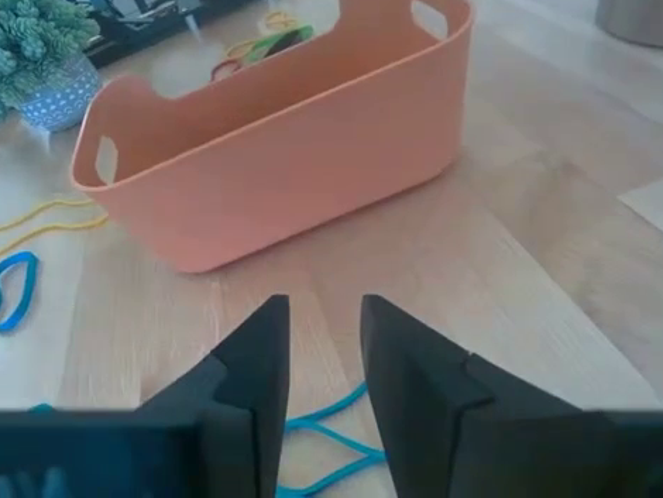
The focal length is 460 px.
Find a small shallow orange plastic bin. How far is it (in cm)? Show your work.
Pixel: (263, 154)
Opposite edges: (96, 201), (467, 54)
Apparent size = sqrt((467 - 96)**2 + (201 - 54)**2) = 399 px
True size ~ 17.6 cm
Distance from the camera = focal length * true size / apparent size = 460 * 17.6 / 399 = 20.3 cm
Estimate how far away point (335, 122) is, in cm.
20.1
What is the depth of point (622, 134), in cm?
23.2
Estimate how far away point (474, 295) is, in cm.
19.5
